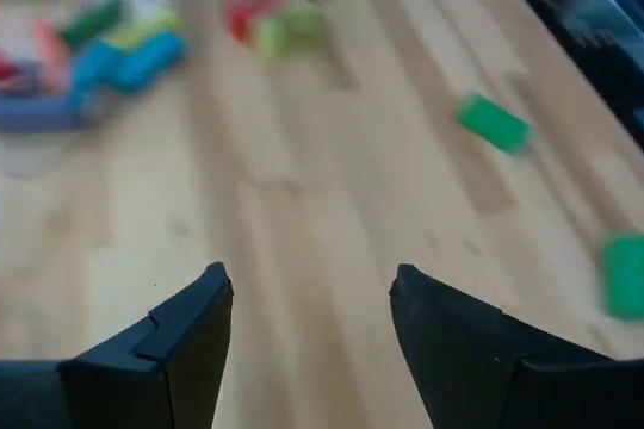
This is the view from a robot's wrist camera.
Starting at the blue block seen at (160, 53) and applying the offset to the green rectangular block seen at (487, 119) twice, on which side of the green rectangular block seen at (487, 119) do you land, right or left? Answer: Right
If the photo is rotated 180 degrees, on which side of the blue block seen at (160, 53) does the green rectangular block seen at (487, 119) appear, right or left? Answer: Left
